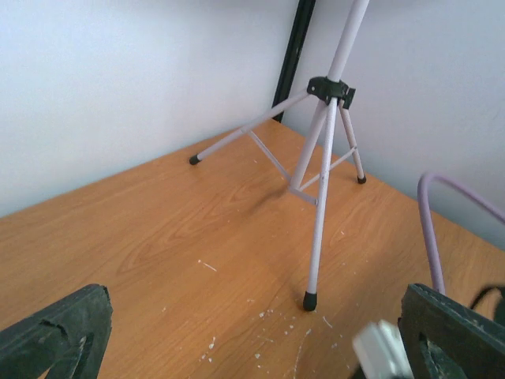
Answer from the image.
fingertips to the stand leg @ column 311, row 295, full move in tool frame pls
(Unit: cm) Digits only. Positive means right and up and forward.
+8.3, -24.9, +26.6

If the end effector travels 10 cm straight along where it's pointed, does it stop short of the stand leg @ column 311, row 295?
yep

